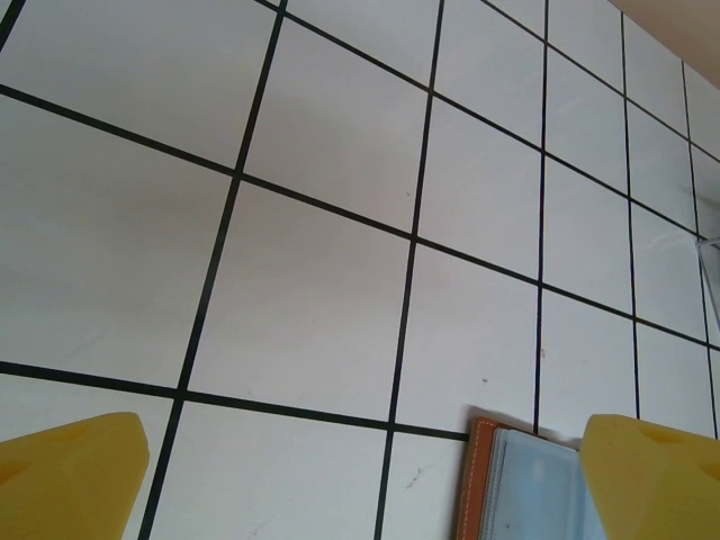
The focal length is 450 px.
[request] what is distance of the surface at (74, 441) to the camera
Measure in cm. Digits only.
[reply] 7.7
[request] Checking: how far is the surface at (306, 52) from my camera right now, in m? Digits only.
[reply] 0.239
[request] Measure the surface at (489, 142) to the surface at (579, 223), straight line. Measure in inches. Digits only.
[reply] 3.7
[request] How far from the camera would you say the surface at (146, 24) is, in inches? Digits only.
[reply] 7.9
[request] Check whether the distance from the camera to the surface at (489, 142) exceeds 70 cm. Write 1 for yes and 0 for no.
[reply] 0
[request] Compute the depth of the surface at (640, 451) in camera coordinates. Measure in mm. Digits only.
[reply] 76
